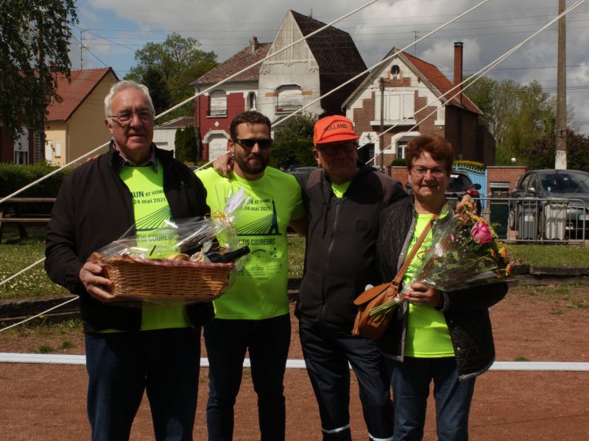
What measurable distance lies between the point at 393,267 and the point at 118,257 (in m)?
1.36

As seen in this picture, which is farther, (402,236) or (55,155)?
(55,155)

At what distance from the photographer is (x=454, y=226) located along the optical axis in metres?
3.32

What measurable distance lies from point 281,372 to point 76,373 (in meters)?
2.75

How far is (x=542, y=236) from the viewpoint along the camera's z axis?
1557 cm

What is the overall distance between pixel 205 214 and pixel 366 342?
42.7 inches

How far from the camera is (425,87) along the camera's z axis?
4278 cm

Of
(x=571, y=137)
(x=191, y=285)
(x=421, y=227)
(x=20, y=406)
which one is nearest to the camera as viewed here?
(x=191, y=285)

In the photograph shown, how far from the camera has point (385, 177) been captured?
4.01 m

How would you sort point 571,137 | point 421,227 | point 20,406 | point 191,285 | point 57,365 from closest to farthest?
point 191,285 → point 421,227 → point 20,406 → point 57,365 → point 571,137

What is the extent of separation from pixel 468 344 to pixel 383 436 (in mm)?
779

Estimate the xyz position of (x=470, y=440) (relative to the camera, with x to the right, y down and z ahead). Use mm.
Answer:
(1095, 1370, 4532)

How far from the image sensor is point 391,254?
138 inches

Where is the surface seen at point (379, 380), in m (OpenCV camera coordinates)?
(0.44, 0.82, 3.73)

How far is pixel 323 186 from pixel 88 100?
4877 cm

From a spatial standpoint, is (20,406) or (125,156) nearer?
(125,156)

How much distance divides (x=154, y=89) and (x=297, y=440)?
57.1 m

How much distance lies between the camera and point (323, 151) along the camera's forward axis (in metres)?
3.88

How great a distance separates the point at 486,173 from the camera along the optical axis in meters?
28.3

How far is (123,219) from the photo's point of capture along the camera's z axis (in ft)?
10.1

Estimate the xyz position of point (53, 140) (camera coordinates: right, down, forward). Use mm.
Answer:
(-16313, -5405, 49247)

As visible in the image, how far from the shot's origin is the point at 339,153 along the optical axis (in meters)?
3.86

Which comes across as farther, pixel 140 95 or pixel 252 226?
pixel 252 226
